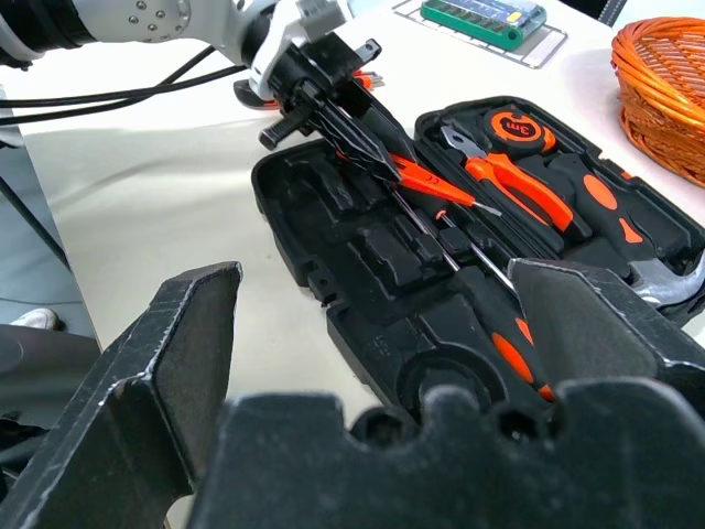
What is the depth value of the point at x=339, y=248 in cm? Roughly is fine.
29 cm

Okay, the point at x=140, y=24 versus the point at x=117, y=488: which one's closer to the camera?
the point at x=117, y=488

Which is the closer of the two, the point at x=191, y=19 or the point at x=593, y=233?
the point at x=191, y=19

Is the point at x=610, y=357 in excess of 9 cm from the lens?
no

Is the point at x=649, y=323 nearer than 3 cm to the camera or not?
no

